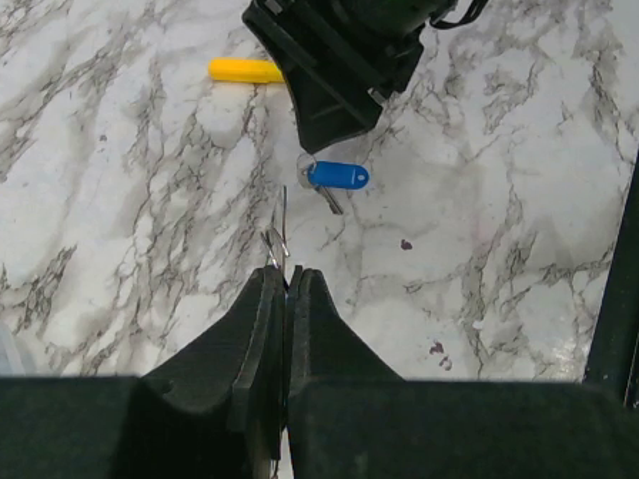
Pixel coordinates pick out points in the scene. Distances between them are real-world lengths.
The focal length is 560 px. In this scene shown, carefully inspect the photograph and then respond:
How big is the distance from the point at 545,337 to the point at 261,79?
12.15 inches

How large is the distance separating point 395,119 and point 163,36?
0.243m

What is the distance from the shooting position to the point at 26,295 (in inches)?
16.58

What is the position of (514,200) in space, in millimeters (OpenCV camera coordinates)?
(149, -30, 427)

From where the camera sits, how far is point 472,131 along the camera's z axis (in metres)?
0.456

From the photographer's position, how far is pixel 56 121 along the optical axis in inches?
19.37

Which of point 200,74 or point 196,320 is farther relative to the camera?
point 200,74

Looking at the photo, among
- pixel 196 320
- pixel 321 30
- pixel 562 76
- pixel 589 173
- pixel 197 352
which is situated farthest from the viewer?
pixel 562 76

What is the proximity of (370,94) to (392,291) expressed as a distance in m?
0.145

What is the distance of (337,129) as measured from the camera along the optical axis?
1.198 feet

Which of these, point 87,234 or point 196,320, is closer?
point 196,320

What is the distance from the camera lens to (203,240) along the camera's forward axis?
431 millimetres

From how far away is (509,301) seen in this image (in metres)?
0.394

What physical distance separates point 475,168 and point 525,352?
0.480 ft

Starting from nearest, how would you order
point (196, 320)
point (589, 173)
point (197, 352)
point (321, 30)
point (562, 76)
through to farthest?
point (197, 352) < point (321, 30) < point (196, 320) < point (589, 173) < point (562, 76)

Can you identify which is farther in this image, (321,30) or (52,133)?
(52,133)

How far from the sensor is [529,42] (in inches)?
19.39

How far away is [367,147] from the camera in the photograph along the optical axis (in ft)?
1.497

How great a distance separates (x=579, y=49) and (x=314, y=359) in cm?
49.8

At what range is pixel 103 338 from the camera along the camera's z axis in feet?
1.320

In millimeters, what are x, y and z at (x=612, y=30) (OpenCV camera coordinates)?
(264, -188, 493)

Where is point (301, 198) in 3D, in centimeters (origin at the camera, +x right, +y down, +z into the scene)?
(-1.4, -3.2, 43.9)

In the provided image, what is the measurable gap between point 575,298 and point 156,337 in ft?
0.971
